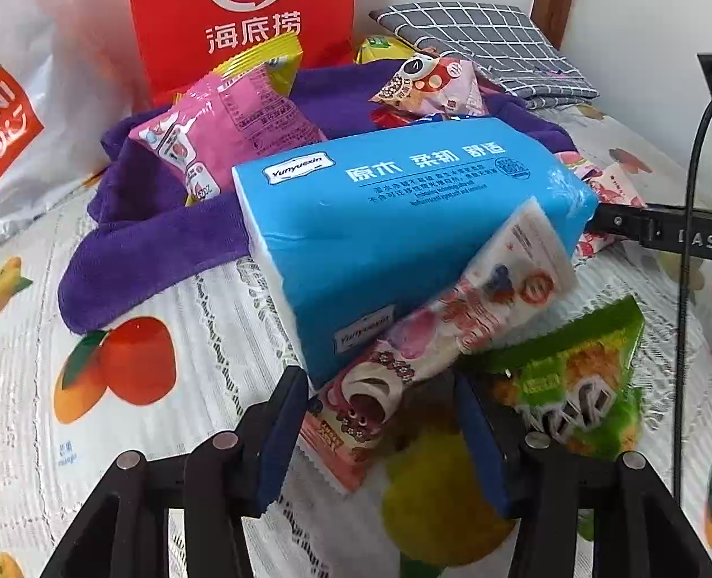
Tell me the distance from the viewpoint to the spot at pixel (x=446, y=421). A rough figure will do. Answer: 12 cm
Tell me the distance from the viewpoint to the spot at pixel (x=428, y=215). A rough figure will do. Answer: 11 cm
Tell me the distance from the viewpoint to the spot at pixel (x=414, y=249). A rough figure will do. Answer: 10 cm
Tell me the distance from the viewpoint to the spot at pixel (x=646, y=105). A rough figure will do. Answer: 39 cm
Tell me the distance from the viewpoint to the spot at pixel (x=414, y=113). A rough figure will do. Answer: 23 cm
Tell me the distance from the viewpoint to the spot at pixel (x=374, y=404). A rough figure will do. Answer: 10 cm
